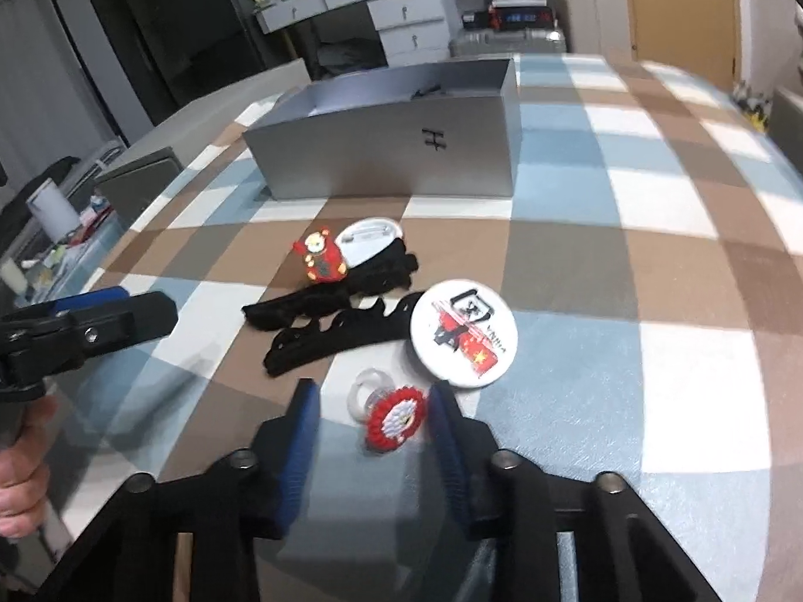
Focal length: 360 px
<question>If a sheet slid horizontally across the camera's lens and covered the red figurine charm before the printed round badge at pixel 464,333, which side did it come in from, left or right?</question>
<answer>left</answer>
<question>If the arm must grab whichever item is horizontally nearer the right edge of the image, which does it take, the printed round badge at pixel 464,333 or the red figurine charm?</question>
<answer>the printed round badge</answer>
<question>Using a camera frame where z increases straight out from the lens, is the z value of the face-down round badge at pixel 369,239 smaller than that of the printed round badge at pixel 464,333?</question>
<answer>no</answer>
